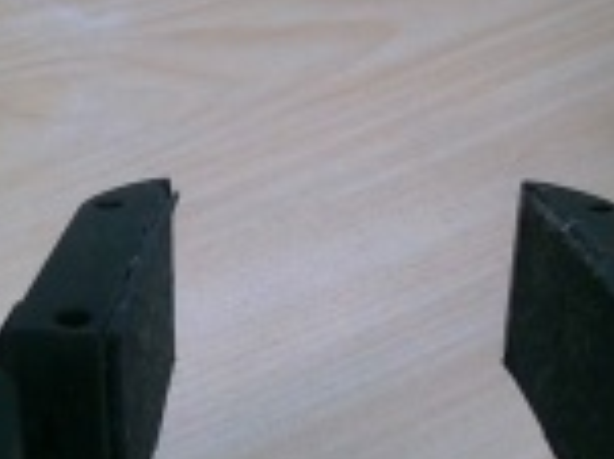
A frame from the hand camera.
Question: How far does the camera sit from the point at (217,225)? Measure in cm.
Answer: 21.7

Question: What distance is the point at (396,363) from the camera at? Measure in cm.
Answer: 20.0

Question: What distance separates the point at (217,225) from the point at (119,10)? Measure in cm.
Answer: 8.3

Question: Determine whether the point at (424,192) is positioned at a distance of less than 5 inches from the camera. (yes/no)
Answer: no

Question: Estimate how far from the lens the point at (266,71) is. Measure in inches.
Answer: 9.9

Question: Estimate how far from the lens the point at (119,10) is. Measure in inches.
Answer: 10.2

